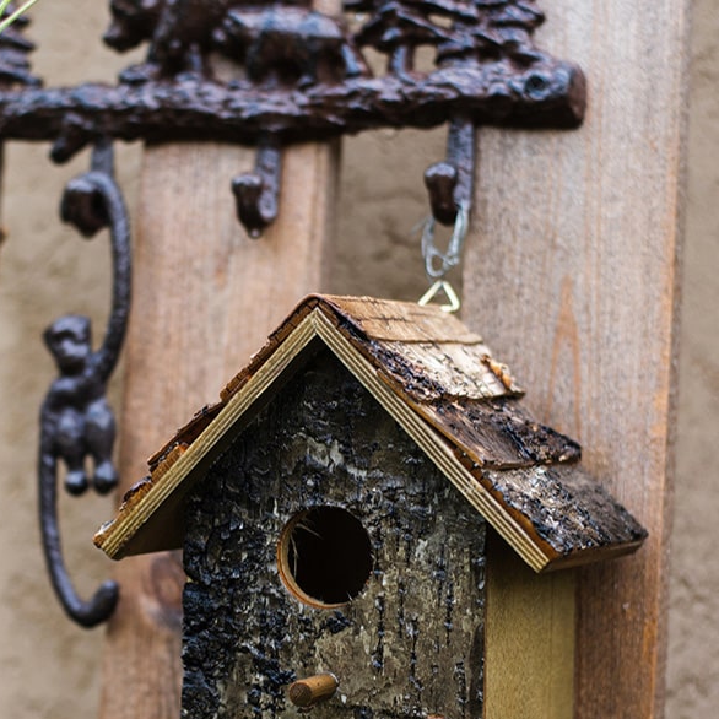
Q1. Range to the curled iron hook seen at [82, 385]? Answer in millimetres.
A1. The camera is 959 millimetres from the curled iron hook seen at [82, 385].

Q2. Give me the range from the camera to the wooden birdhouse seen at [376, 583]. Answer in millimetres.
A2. About 797 millimetres from the camera.

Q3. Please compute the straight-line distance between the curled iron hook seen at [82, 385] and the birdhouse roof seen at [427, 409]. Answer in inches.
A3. Roughly 8.9 inches in a straight line.

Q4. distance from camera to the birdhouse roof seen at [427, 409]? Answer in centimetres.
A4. Somewhere near 77.3 centimetres.

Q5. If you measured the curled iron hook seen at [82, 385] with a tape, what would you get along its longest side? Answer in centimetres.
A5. I'd say 20.2 centimetres.

